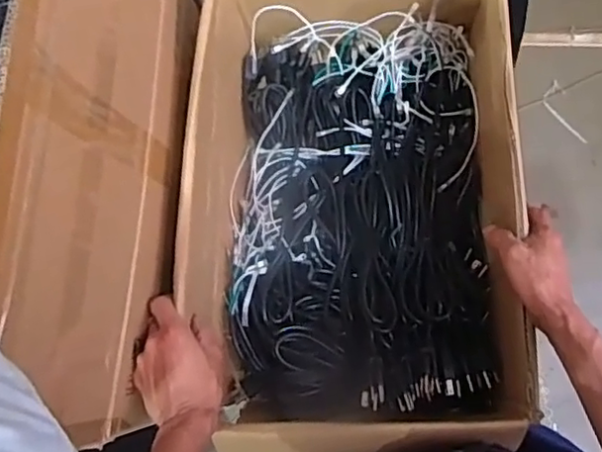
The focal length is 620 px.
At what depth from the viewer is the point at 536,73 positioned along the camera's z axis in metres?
1.55

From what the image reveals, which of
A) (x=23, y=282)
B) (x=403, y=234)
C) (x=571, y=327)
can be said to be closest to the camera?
(x=23, y=282)

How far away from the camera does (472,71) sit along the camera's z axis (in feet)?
2.73

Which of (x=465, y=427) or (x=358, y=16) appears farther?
(x=358, y=16)

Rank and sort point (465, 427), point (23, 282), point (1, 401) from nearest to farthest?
point (1, 401) → point (23, 282) → point (465, 427)

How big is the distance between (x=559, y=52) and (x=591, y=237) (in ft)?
1.56

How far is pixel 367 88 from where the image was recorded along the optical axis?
2.864 ft

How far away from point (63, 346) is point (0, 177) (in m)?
0.16

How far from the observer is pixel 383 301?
29.92 inches

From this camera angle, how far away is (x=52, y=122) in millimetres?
467

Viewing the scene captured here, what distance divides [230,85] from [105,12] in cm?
33.3

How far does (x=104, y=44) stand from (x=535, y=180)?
4.320ft

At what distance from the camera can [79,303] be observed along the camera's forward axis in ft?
1.73

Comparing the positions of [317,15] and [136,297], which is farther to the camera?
[317,15]

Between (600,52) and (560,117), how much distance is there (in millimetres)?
184

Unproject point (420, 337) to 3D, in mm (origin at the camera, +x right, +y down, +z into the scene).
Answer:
(146, 136, 749)

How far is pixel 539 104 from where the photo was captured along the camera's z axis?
5.142 ft

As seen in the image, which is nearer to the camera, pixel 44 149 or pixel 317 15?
pixel 44 149

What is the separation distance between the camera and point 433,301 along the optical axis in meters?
0.75

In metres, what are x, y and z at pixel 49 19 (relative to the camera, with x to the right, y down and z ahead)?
(-0.176, -0.146, 0.456)

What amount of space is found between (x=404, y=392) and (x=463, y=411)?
0.10 metres

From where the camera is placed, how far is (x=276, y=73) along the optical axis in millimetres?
900

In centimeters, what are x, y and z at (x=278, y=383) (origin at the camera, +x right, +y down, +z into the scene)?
(-2.6, 20.0, 80.3)
